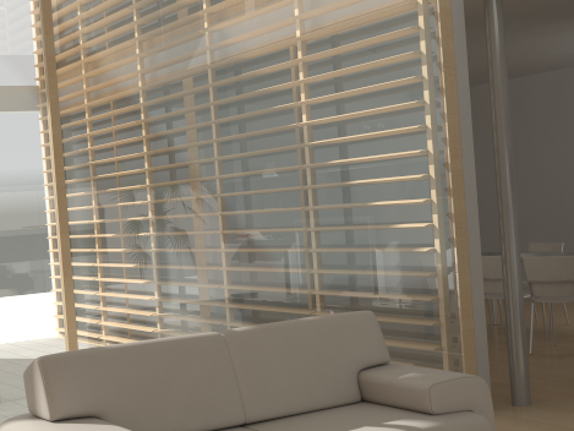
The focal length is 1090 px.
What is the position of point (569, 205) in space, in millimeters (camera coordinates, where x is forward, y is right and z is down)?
(12766, 3275, -120)

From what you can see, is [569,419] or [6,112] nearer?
[6,112]

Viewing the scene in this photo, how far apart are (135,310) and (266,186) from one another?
104 cm

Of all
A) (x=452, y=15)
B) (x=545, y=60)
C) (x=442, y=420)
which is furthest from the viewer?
(x=545, y=60)

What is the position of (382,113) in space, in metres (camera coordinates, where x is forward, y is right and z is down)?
(6.51, 0.57, -0.61)

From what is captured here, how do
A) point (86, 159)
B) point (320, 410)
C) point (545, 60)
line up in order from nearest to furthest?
point (320, 410)
point (86, 159)
point (545, 60)

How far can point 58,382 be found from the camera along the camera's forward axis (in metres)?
4.49

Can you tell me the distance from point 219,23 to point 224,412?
2225 mm

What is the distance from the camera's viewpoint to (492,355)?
30.1ft

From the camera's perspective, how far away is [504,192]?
6.97 metres

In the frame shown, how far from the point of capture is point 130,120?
222 inches

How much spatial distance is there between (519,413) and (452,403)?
2076 mm

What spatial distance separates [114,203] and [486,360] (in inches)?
106

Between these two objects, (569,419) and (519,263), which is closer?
(569,419)

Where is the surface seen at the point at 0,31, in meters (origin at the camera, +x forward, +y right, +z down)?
(5.30, -1.41, -0.91)

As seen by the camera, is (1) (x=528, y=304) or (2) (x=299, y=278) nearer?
(2) (x=299, y=278)

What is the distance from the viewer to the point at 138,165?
222 inches

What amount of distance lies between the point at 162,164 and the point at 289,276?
39.2 inches

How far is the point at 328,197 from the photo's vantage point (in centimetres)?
629

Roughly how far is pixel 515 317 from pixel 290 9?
2.45 m

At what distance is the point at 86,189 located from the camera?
549 centimetres

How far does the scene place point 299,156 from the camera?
6185mm

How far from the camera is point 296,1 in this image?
20.4ft
